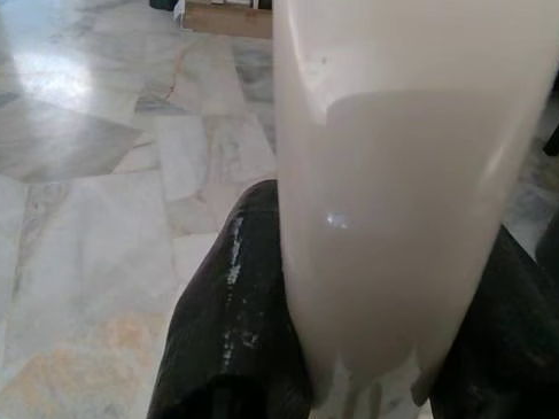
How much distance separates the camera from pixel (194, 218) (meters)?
1.04m
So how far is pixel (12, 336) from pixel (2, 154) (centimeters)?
51cm
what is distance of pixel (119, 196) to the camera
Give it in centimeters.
107cm
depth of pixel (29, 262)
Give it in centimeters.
92cm
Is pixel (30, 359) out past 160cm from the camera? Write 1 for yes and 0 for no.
0
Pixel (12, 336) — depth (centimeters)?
82cm
